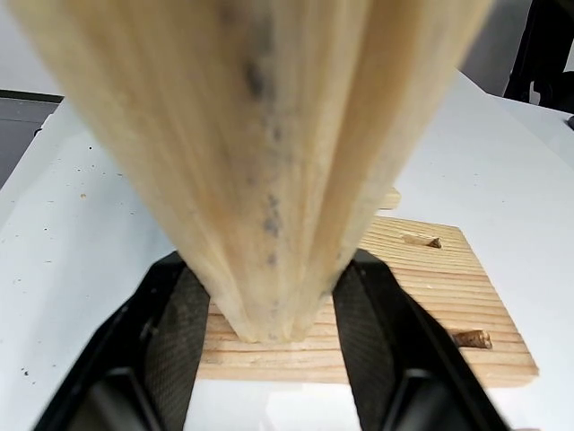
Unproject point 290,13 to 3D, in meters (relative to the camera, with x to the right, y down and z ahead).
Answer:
(0.001, -0.027, 0.033)

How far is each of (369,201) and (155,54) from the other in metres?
0.04

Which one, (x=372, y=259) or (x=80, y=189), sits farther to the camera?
(x=80, y=189)

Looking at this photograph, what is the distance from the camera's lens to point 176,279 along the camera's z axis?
6.6cm

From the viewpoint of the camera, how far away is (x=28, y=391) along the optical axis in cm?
13.6

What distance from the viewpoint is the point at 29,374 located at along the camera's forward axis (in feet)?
0.46

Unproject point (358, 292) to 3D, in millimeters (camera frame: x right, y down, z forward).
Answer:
(19, 15, 69)

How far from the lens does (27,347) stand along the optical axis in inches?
5.83

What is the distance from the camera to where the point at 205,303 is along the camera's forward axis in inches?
3.26

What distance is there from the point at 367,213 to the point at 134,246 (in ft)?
0.62

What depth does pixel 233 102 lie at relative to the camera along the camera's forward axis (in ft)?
0.13

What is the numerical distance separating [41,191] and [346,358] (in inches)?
10.04

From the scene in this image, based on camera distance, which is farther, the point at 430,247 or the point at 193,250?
the point at 430,247

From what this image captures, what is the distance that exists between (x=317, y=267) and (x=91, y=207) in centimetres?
21.3

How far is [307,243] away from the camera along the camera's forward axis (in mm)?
64

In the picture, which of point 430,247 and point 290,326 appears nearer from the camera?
point 290,326

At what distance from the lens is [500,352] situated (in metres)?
0.17

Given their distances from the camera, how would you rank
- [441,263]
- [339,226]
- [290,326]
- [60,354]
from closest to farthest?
[339,226] < [290,326] < [60,354] < [441,263]

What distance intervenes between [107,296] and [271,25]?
0.623 ft

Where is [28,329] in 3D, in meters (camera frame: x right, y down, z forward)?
(-0.145, 0.056, 0.154)

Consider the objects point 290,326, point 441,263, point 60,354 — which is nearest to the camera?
point 290,326

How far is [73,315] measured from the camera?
0.534ft

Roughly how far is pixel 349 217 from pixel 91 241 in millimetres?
203
